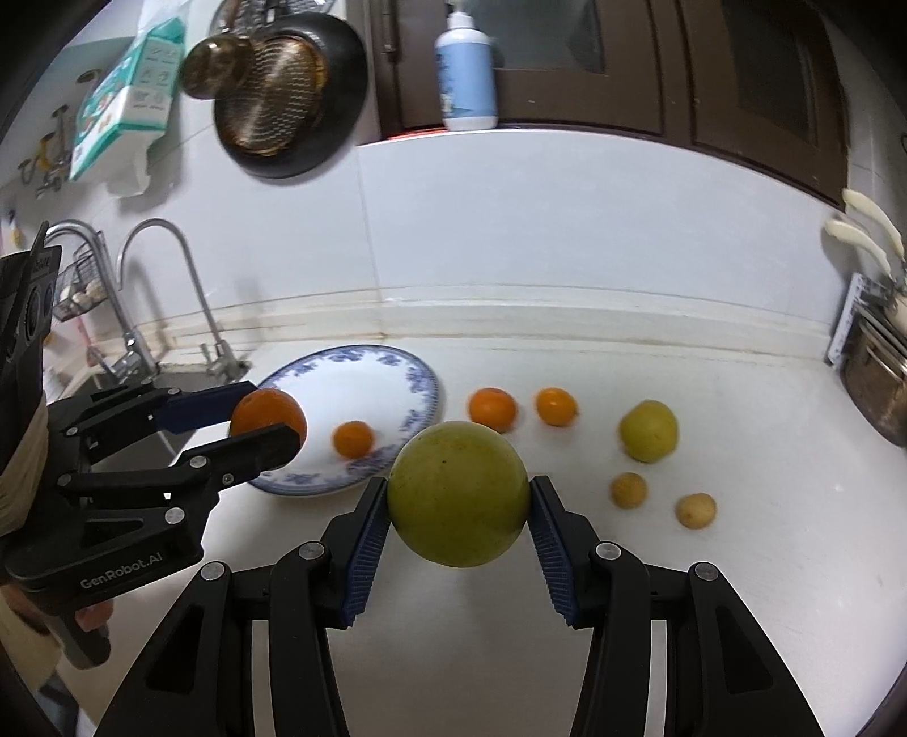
**I'm wondering whether the big yellow-green round fruit @ column 458, row 485 is less wide than 7 centimeters. (yes/no)**
Yes

**Give me the range from the camera to the big yellow-green round fruit @ column 458, row 485.**
9.7 centimeters

**When you look at this photo, can you tell me which of the two, the small orange @ column 492, row 407 or the yellow fruit @ column 650, row 431, is positioned farther away from the camera that took it?**
The small orange

**How much is the distance from the yellow fruit @ column 650, row 431 to the big yellow-green round fruit @ column 458, row 485?**
18.6 centimeters

